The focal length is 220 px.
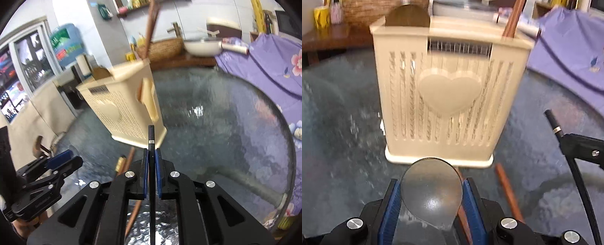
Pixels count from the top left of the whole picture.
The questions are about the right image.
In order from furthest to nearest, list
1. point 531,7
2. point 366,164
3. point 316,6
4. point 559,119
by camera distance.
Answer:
point 531,7 > point 316,6 > point 559,119 > point 366,164

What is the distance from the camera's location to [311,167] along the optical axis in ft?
0.709

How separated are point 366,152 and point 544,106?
0.346 m

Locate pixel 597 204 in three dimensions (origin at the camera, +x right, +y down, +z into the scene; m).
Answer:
(0.197, 0.107, 0.223)

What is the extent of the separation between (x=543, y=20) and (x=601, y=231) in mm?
1066

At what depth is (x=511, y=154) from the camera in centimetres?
28.5

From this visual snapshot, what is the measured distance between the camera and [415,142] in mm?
231

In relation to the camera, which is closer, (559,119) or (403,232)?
(403,232)

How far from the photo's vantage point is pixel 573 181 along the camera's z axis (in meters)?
0.255

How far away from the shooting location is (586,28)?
0.784 metres

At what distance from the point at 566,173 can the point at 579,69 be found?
624mm

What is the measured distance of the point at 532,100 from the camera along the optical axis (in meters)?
0.427

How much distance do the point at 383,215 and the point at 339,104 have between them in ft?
1.010

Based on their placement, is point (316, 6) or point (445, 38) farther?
point (316, 6)

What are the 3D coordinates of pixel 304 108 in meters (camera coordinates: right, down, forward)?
(-0.260, -0.028, 0.310)

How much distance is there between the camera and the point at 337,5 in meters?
0.828

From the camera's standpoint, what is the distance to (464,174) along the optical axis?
24.7 centimetres

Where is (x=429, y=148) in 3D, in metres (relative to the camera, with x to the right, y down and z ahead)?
(-0.026, 0.029, 0.237)

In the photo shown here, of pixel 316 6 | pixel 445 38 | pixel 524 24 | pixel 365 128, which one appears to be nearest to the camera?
pixel 445 38

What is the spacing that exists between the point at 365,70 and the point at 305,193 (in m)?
0.333

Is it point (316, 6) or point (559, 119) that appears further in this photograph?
point (316, 6)

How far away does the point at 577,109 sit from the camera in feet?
1.409

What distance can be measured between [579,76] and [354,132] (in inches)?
30.31
